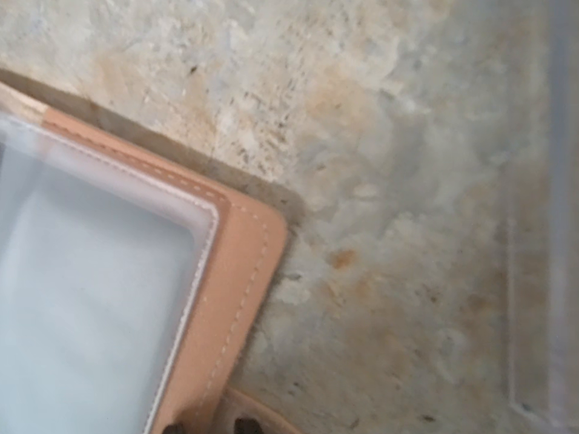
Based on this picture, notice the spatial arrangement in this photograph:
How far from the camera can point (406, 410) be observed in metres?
0.096

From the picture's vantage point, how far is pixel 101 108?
0.088m

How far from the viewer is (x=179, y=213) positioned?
8.7cm

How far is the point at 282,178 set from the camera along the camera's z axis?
0.290 ft

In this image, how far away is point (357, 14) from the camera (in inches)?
3.21

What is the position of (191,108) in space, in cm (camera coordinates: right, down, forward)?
(-2.2, -2.2, 8.7)

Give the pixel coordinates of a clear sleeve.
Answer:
(77,314)

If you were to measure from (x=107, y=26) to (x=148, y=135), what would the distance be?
0.024 meters

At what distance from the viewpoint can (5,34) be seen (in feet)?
0.282

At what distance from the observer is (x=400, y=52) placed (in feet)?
0.271

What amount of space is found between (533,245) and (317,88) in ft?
0.163

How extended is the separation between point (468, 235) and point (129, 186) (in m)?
0.071

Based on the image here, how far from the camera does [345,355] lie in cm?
9.5

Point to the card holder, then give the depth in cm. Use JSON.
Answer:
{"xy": [245, 275], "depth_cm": 8.9}

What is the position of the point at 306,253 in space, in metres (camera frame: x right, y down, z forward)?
(0.003, 0.008, 0.091)
